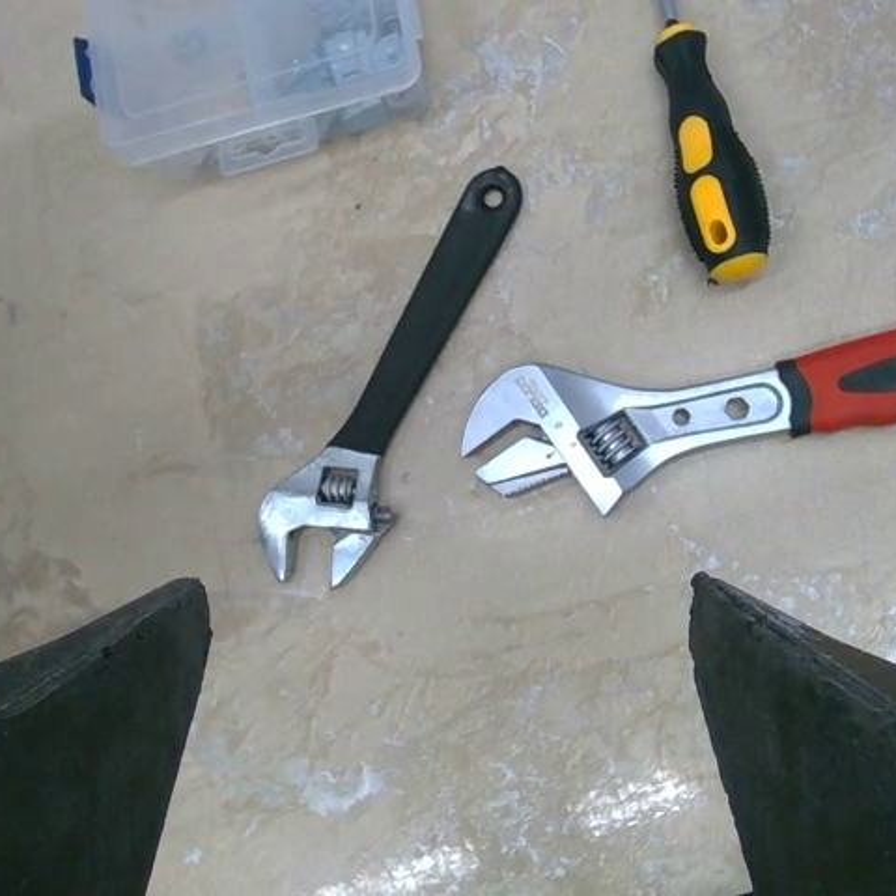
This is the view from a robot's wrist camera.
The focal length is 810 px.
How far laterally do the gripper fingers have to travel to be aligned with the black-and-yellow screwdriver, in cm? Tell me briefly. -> About 9.8 cm to the right.
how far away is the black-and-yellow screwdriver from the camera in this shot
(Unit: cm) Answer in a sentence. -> The depth is 29.4 cm.
